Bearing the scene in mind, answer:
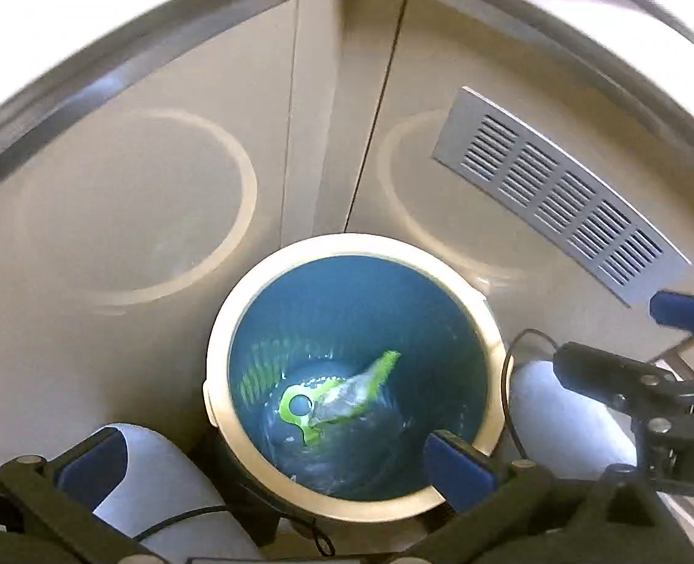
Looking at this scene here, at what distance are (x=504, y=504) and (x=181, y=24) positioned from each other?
0.239m

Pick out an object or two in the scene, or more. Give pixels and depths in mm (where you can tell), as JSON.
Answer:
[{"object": "green snack bag", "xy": [334, 398], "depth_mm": 598}, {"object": "crumpled clear plastic bag", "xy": [340, 453]}, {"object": "trash bin", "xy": [356, 370], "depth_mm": 625}, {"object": "grey vent grille", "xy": [559, 194], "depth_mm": 347}, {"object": "thin black cable", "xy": [504, 391]}]

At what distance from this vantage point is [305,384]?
0.604 m

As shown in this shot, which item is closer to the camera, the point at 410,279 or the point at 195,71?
the point at 195,71

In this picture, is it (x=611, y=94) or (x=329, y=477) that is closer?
(x=611, y=94)

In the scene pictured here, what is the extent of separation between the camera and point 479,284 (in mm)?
487

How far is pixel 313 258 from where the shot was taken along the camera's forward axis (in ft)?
1.462

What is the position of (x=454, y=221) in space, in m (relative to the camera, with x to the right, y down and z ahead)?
(0.108, -0.060, 0.445)

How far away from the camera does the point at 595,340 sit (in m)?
0.428

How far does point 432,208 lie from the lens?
17.77 inches

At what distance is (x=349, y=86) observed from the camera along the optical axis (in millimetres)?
393

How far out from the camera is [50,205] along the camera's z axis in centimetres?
18.6

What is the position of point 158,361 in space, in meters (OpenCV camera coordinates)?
(-0.169, 0.071, 0.386)

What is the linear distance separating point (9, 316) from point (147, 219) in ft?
0.349

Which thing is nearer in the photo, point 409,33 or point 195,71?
point 195,71

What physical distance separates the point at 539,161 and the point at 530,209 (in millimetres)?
51

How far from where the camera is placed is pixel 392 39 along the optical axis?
0.334m

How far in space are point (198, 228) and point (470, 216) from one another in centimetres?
25.0
